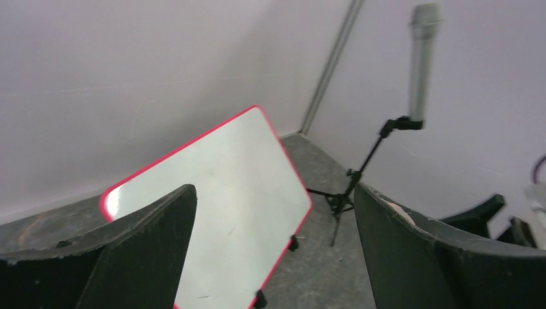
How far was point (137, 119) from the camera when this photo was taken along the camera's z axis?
0.595 metres

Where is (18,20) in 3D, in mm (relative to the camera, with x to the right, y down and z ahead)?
(-360, -187, 385)

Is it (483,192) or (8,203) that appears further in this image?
(483,192)

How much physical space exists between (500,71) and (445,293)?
0.773 metres

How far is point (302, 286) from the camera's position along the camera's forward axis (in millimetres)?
574

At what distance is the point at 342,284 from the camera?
1.984 ft

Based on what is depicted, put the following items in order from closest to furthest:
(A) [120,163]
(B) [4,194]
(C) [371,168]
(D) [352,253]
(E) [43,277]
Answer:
(E) [43,277]
(B) [4,194]
(A) [120,163]
(D) [352,253]
(C) [371,168]

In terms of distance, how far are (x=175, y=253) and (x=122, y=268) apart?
4.0 centimetres

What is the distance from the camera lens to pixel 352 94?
91.7cm

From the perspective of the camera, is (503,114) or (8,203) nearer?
(8,203)

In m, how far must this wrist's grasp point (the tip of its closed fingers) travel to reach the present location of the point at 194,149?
0.373

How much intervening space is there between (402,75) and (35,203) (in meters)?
0.929

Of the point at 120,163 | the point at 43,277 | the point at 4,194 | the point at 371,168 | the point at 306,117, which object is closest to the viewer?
the point at 43,277

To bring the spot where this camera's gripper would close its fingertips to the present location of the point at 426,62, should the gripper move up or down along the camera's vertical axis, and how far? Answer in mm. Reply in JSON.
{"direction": "up", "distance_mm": 185}

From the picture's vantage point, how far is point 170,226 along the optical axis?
0.371ft

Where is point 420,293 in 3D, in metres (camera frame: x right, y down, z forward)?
(0.040, 0.039, 0.078)

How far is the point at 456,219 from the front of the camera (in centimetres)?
40.2

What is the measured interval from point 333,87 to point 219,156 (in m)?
0.578

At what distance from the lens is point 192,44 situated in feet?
1.903

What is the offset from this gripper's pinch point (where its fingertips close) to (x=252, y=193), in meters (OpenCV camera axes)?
(-0.049, 0.059, 0.420)

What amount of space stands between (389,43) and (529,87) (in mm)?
343

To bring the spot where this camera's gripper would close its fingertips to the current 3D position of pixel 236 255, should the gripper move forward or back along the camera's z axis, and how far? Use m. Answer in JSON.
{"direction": "forward", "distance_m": 0.338}

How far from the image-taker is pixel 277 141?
689 mm

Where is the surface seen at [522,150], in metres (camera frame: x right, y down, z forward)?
(0.569, -0.010, 0.640)

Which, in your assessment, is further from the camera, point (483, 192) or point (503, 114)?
point (483, 192)

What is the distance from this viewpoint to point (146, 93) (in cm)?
57.5

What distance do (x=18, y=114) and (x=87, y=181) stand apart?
197 mm
